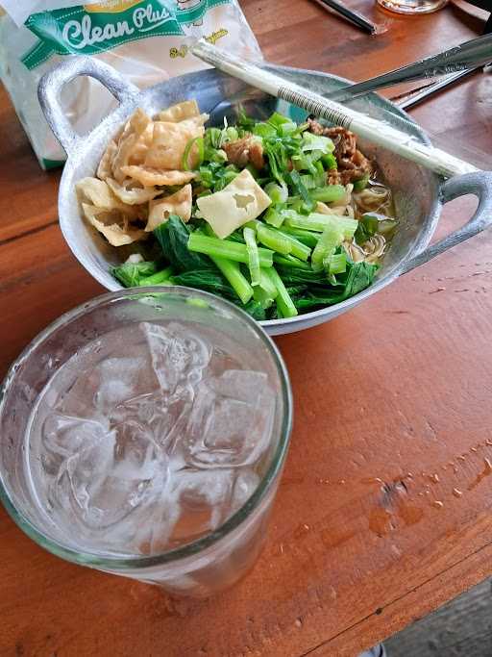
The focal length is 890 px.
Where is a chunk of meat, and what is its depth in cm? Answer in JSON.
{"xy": [343, 154], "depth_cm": 52.2}
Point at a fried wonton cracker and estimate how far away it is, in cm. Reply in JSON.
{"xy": [157, 175], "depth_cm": 49.8}
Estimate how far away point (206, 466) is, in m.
0.380
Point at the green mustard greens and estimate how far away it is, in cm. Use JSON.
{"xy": [279, 234], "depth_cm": 47.6}
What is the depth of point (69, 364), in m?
0.398
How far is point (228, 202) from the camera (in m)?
0.470
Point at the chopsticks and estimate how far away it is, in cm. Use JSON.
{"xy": [333, 113], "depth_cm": 51.0}
